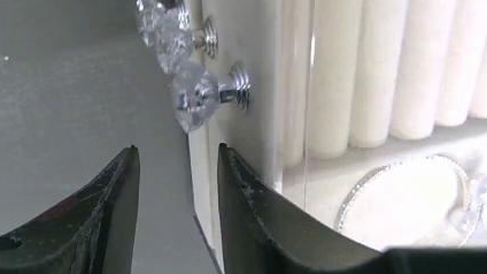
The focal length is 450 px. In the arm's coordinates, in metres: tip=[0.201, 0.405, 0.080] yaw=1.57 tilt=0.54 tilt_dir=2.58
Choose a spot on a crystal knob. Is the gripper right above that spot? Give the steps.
Crystal knob: at (199, 92)
Spot straight below the gripper: (137, 84)
Error right in the image ≈ 0.005 m
Error up in the image ≈ 0.025 m
Image right, in the arm's axes = (cos(yaw), sin(yaw)) = (cos(1.57), sin(1.57)) = (0.001, 1.000)
Image up, in the arm's axes = (-sin(yaw), cos(yaw)) = (-1.000, 0.001)
Move = error right · image right + error up · image up = 0.005 · (0.001, 1.000) + 0.025 · (-1.000, 0.001) = (-0.025, 0.005) m
Target = tip + move = (0.201, 0.405) + (-0.025, 0.005) = (0.176, 0.410) m
Distance to move = √((-0.025)² + 0.005²) = 0.025 m
Lined up (within 0.02 m)? 0.025 ≥ 0.02, so no
